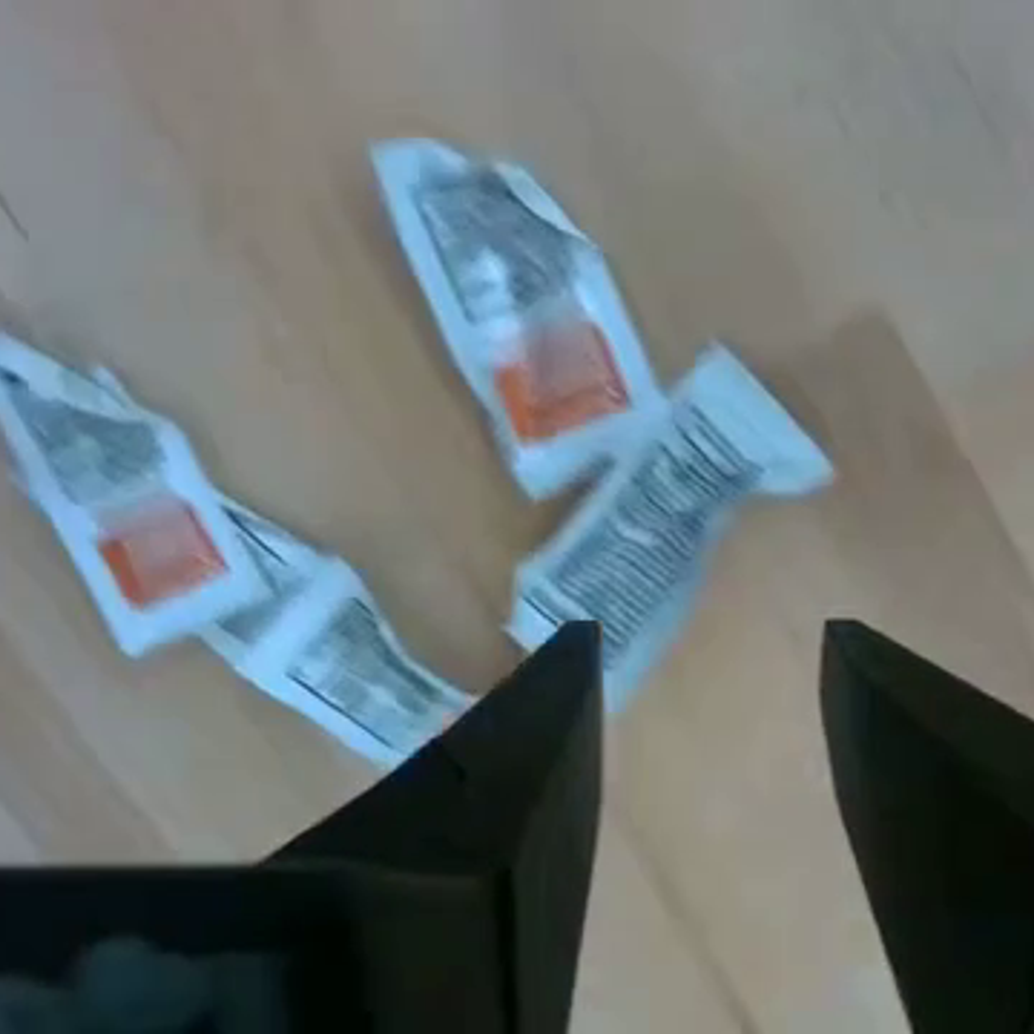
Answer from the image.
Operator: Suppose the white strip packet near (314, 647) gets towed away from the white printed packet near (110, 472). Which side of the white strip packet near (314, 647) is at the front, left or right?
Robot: right
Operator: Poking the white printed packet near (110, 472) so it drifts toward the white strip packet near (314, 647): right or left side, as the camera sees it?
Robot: left
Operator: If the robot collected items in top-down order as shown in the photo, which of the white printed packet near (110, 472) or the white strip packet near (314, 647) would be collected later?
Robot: the white strip packet
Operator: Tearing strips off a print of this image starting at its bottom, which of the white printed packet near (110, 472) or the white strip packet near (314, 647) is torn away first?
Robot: the white strip packet
